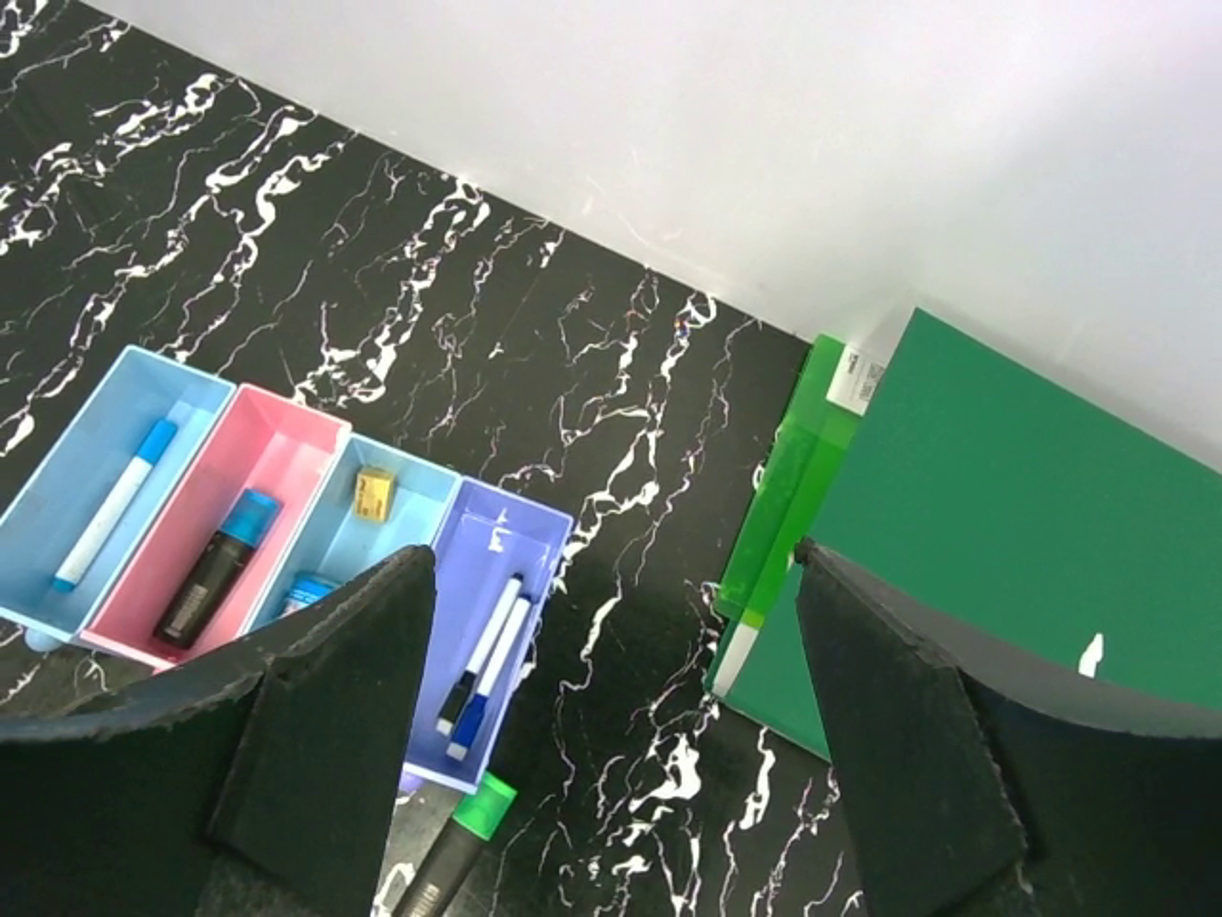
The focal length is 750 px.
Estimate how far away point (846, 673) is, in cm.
11.8
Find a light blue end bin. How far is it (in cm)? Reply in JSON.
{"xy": [146, 386], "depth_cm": 48.0}
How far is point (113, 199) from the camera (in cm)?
56.8
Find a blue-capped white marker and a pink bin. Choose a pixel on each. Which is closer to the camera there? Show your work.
Blue-capped white marker: pixel (73, 568), depth ≈ 46.0 cm
Pink bin: pixel (277, 447), depth ≈ 51.7 cm
Compare the depths: 46.0 < 51.7
Answer: blue-capped white marker
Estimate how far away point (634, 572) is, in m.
0.532
